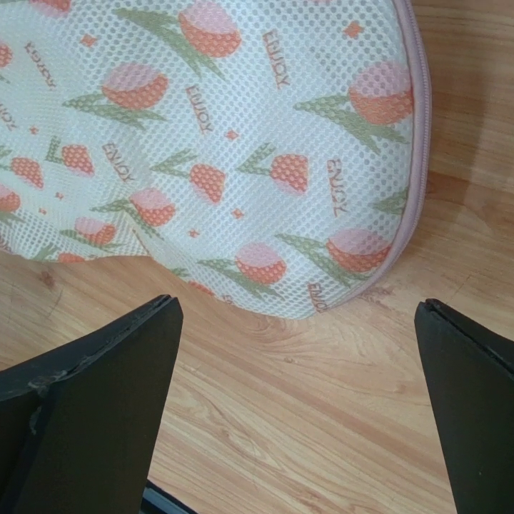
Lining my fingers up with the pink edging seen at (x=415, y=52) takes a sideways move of 42 mm to the right.
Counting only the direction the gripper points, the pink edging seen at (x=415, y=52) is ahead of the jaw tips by 77 mm.
